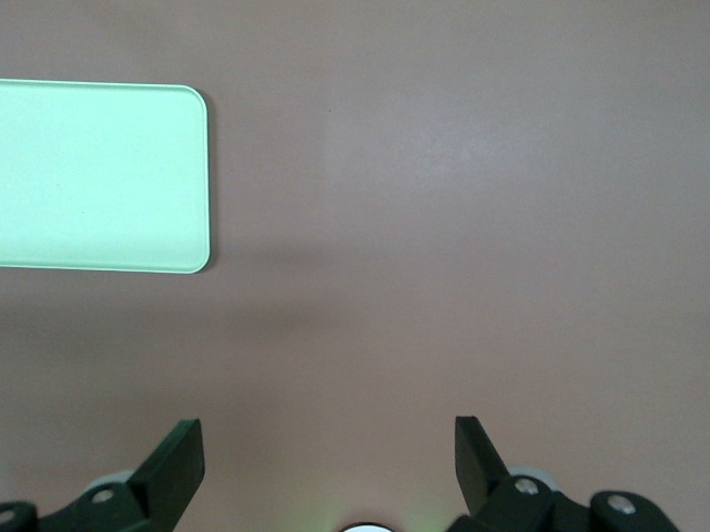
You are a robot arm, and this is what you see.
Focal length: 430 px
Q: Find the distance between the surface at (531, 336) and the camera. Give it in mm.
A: Around 651 mm
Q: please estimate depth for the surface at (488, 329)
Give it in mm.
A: Around 651 mm
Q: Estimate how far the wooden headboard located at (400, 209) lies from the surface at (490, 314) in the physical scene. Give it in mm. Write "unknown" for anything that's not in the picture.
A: unknown
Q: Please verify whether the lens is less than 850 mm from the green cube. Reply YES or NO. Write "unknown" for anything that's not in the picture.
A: unknown
